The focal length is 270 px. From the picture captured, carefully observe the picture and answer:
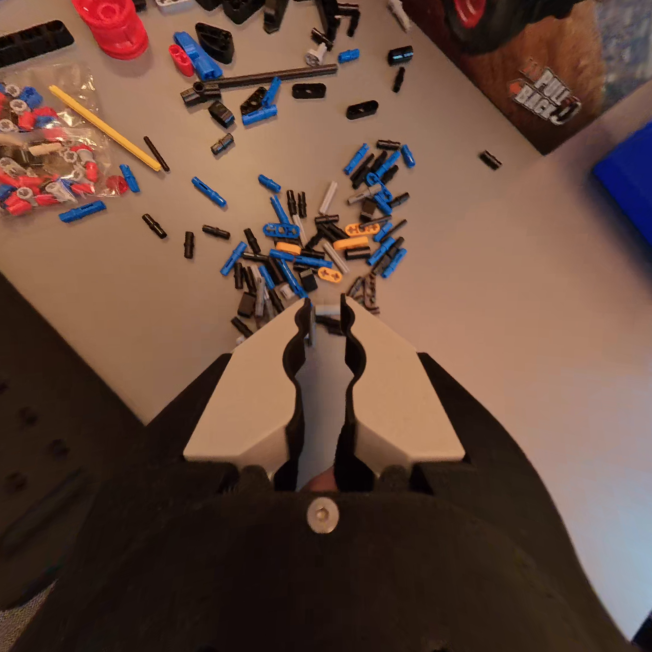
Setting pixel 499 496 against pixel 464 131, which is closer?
pixel 499 496

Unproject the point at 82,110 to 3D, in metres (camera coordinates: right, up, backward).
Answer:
(-0.142, 0.126, -0.160)

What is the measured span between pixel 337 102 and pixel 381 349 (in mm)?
190

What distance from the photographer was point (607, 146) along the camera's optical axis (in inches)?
8.46

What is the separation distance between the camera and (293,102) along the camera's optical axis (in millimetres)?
186

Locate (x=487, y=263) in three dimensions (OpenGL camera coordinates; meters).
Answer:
(0.115, 0.045, -0.195)

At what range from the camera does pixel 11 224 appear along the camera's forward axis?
0.159 m

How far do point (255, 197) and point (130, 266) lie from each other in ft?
0.286

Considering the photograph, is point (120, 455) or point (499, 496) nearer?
point (499, 496)

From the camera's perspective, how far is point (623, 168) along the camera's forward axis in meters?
0.185

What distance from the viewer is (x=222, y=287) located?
172 millimetres

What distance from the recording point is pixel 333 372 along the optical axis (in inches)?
6.95

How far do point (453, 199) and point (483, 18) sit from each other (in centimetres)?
10.7

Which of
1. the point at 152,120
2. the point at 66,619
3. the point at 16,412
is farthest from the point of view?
the point at 152,120

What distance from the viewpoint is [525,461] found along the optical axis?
6.3 cm

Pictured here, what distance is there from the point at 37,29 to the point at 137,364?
0.207m

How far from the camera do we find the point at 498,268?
0.644ft

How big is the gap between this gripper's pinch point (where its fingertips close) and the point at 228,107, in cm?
14.7

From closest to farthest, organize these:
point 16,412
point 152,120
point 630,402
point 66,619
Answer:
point 66,619 < point 16,412 < point 152,120 < point 630,402

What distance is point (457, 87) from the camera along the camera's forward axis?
203 millimetres

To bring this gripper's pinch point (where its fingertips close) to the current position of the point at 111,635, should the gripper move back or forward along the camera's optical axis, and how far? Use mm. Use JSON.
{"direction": "back", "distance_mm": 115}

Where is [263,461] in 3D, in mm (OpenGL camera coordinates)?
(-15, -33, -67)

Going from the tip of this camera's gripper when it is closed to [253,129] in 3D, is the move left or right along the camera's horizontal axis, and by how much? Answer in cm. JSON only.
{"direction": "left", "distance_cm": 4.9}

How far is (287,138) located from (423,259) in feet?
0.404

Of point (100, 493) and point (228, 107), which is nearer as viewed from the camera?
point (100, 493)

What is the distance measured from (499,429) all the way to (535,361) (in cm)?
16.2

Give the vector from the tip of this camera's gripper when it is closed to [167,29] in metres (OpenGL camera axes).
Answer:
(-0.104, 0.180, -0.027)
